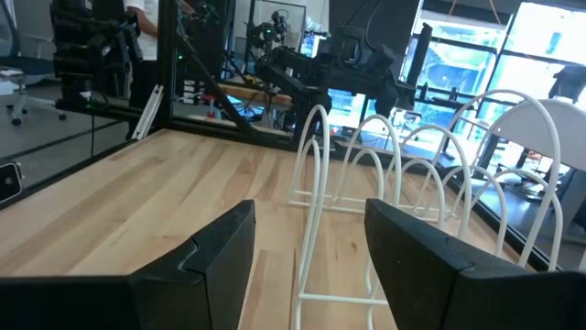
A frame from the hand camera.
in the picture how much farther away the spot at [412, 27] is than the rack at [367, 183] 3084 millimeters
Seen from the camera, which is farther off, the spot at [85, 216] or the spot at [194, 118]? the spot at [194, 118]
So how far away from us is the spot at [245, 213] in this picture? 92 millimeters
